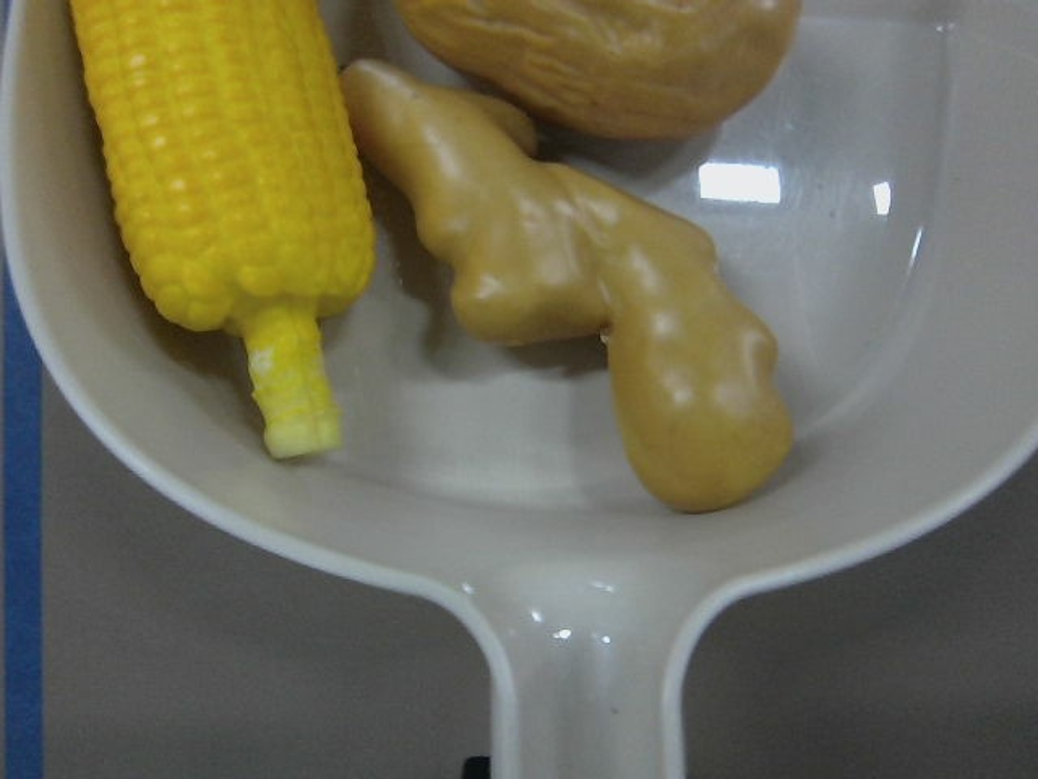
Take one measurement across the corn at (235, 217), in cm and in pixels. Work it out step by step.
True size ≈ 5.0 cm
Edge pixels: (123, 242), (366, 189)
Size in the image = sqrt((366 - 123)^2 + (242 - 189)^2) = 249 px
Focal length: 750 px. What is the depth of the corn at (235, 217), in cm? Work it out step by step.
Depth = focal length * true size / size in the image = 750 * 5.0 / 249 = 15.1 cm
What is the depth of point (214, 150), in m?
0.148
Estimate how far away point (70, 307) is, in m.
0.140
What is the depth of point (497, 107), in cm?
17.7
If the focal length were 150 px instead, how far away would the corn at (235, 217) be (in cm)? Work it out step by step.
Depth = focal length * true size / size in the image = 150 * 5.0 / 249 = 3.0 cm
